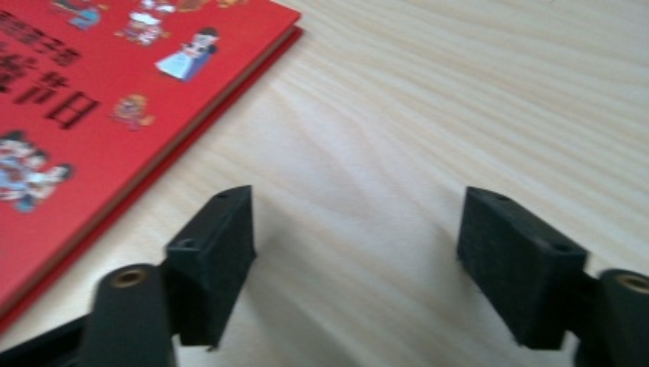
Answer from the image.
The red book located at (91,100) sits 0.122m from the camera.
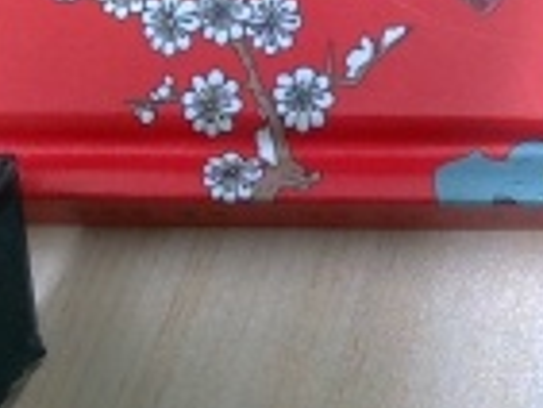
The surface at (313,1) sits 0.085m from the camera.
